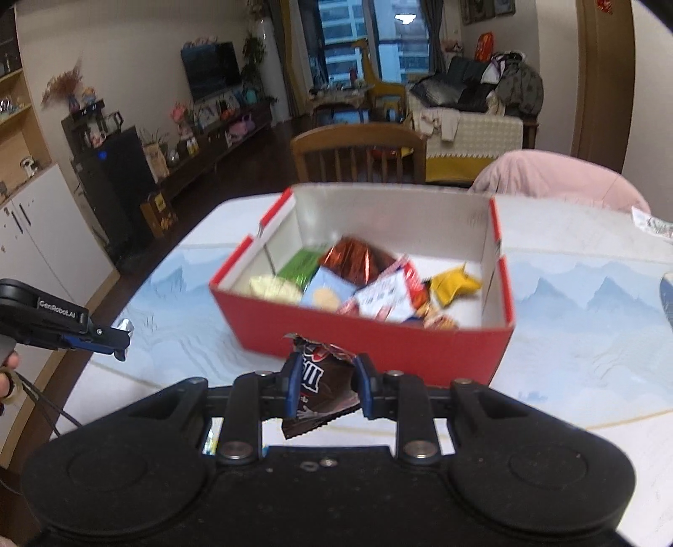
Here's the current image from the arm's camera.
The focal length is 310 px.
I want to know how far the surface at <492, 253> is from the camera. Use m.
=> 0.3
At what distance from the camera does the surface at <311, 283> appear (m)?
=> 0.4
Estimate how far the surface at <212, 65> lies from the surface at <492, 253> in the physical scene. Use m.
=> 4.1
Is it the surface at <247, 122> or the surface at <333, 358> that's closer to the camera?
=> surface at <333, 358>
